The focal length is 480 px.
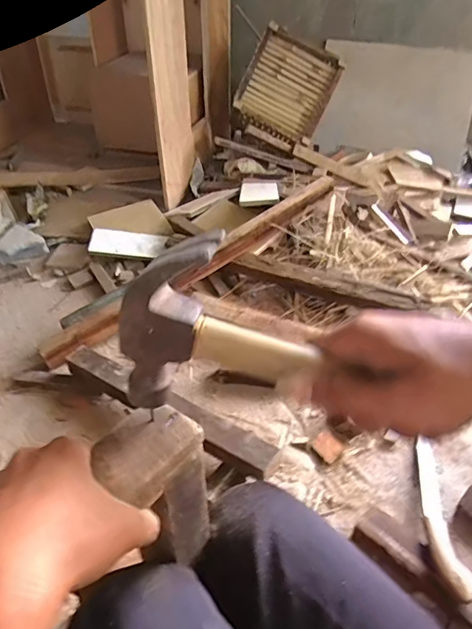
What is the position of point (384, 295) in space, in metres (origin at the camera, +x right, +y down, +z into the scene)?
(0.363, -0.046, 1.167)

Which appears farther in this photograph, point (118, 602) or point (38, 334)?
point (38, 334)

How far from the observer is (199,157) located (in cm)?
177.2

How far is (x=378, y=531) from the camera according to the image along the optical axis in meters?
0.812

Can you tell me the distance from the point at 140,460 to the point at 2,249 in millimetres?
1337

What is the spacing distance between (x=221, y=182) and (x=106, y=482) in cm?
154.1

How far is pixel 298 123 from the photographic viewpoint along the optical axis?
5.628ft

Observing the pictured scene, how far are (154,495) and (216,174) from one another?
1612mm

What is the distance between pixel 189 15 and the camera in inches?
65.25

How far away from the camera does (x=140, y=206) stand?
60.38 inches

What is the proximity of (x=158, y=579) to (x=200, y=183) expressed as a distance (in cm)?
147.9

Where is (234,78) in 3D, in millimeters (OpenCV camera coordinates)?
(-8, -987, 1998)

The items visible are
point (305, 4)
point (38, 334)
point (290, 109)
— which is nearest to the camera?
point (38, 334)

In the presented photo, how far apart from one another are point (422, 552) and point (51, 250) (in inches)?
49.56

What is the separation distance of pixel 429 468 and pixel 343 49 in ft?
5.415

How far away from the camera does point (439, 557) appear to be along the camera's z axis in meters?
0.770

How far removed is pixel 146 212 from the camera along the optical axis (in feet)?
4.980

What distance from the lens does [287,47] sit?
1.713 metres

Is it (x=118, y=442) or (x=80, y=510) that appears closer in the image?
(x=80, y=510)

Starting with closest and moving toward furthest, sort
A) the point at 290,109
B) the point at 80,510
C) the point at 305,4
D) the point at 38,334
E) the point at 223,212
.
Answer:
the point at 80,510 < the point at 38,334 < the point at 223,212 < the point at 290,109 < the point at 305,4

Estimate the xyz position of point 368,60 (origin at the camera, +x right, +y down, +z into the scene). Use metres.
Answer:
(0.511, -0.979, 1.838)

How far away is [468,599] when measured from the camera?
0.721 m
